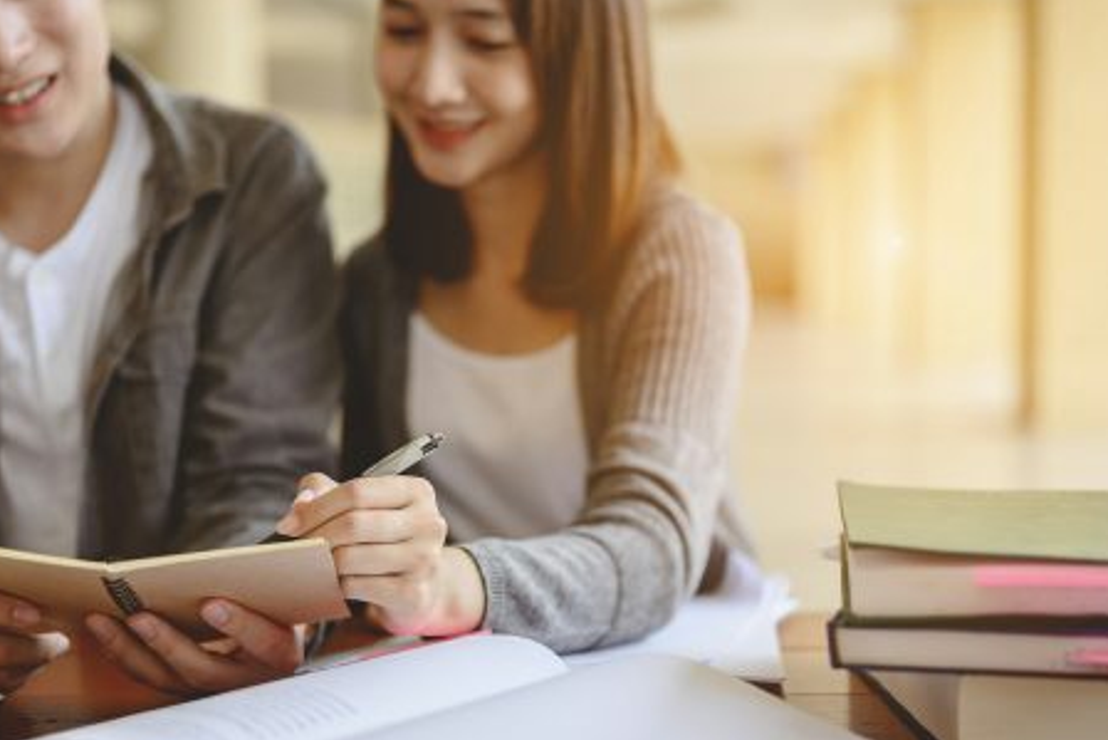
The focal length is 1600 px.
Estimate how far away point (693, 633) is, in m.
1.223
